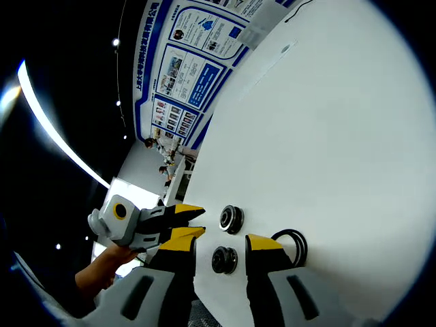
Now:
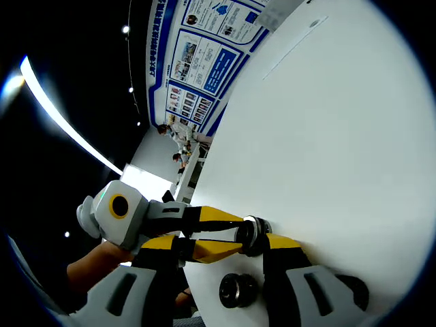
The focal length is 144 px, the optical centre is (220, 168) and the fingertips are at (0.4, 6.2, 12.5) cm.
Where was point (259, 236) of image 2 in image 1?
[236, 220]
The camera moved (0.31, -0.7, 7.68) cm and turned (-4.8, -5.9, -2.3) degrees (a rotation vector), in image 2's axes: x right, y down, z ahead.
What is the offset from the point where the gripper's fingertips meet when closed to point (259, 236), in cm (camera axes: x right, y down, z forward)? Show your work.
Match in image 1: (236, 220)
Lens distortion: too large to triangulate
Estimated depth ≈ 11.7 cm
Right of the camera ≈ 3.5 cm
Down from the camera ≈ 6.2 cm
From the fingertips = (right, down, depth) - fingertips = (3.5, 6.2, 11.7) - (0.4, 6.2, 12.5) = (3.1, 0.0, -0.8) cm
Between the fingers? maybe
